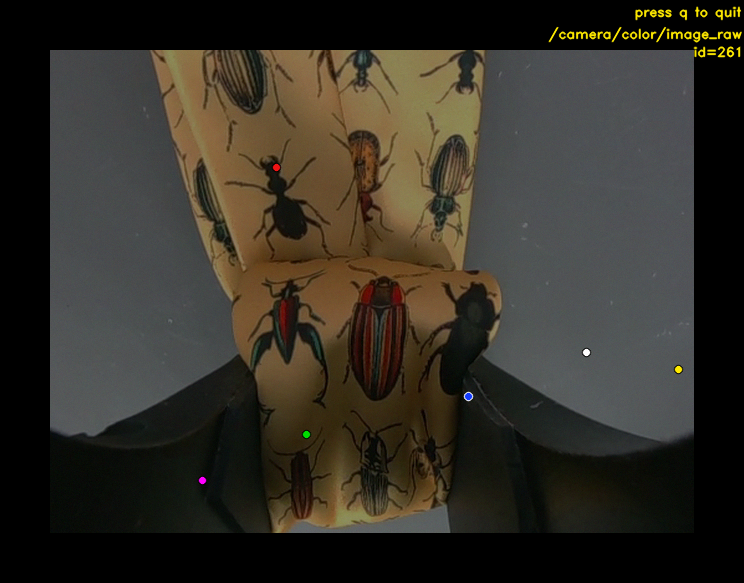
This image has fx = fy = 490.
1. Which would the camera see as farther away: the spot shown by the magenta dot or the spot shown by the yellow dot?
The spot shown by the yellow dot
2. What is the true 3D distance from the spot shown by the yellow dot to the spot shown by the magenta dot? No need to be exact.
About 6 inches
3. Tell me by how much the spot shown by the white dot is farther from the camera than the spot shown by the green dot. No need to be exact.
About 2 inches
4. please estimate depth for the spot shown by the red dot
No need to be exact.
About 5 inches
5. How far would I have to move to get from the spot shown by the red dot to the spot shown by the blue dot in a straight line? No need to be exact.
About 3 inches
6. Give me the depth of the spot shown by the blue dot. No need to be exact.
About 4 inches
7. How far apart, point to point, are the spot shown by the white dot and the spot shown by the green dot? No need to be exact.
About 4 inches
